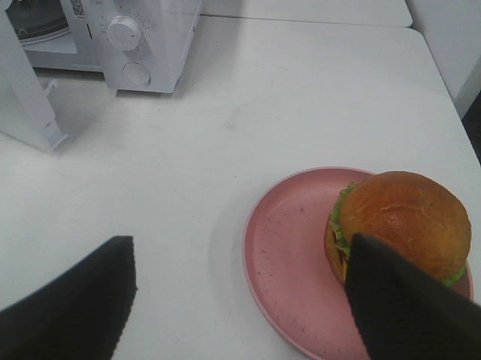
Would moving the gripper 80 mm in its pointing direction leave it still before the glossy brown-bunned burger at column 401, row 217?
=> Yes
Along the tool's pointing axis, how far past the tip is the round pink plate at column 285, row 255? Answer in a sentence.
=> Ignoring sideways offset, the round pink plate at column 285, row 255 is ahead of the fingertips along the gripper's axis by 221 mm.
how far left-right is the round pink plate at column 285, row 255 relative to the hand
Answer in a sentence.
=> Measured left/right from the fingertips, the round pink plate at column 285, row 255 sits 50 mm to the right.
